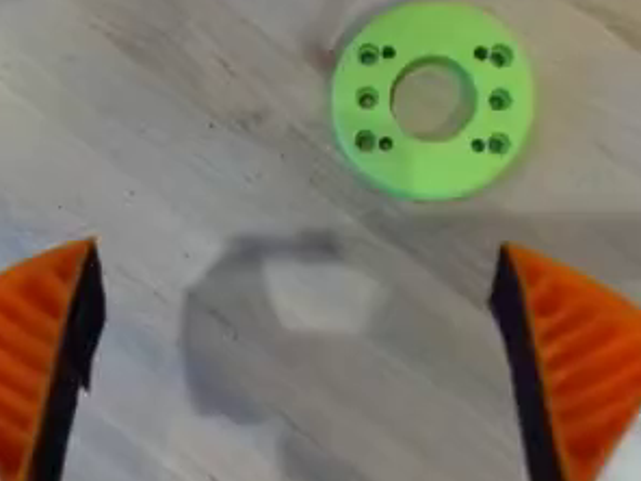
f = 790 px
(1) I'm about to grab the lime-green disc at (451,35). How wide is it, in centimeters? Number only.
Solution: 8.8
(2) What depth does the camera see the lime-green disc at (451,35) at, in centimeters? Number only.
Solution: 34.8
